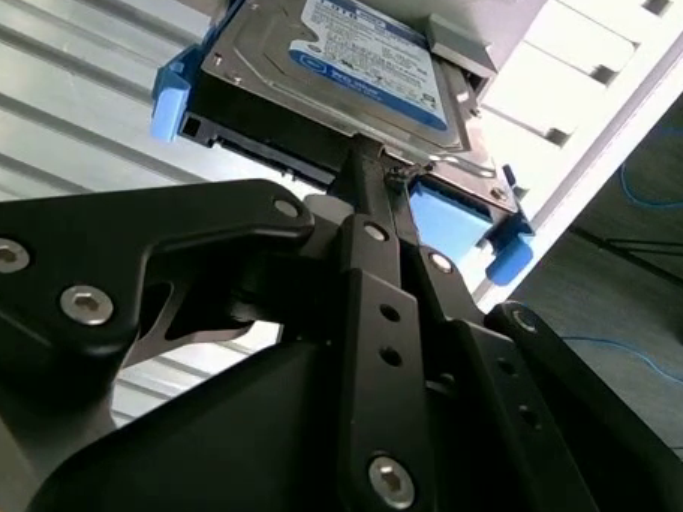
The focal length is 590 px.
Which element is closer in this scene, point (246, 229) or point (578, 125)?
point (246, 229)

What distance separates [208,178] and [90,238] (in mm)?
275

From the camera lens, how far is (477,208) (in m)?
0.176

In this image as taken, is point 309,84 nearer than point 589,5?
Yes

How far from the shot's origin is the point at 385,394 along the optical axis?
77mm

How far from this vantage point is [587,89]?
310mm

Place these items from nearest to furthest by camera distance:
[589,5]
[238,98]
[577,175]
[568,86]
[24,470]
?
1. [24,470]
2. [238,98]
3. [589,5]
4. [568,86]
5. [577,175]

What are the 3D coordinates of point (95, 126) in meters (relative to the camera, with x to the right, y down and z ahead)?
(-0.141, -0.074, 0.332)

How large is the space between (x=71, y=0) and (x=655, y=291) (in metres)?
1.440

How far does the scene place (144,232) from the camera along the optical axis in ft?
0.289

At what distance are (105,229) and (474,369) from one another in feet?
0.192

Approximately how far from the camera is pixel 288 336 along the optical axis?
0.361ft

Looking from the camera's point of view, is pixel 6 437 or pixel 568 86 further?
pixel 568 86

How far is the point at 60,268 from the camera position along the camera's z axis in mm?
75

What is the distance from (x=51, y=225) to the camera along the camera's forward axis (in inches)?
3.18

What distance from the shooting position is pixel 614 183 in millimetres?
1235

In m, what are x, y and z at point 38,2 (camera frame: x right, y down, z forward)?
(-0.156, -0.130, 0.291)

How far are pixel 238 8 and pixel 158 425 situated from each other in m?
0.172

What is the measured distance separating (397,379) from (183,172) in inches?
11.57

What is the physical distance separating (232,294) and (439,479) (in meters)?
0.049

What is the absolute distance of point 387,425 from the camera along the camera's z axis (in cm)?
7.2

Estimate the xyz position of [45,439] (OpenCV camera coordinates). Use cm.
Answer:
(-3.4, 2.1, 6.8)

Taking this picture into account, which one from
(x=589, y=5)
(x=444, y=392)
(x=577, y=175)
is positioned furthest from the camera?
(x=577, y=175)
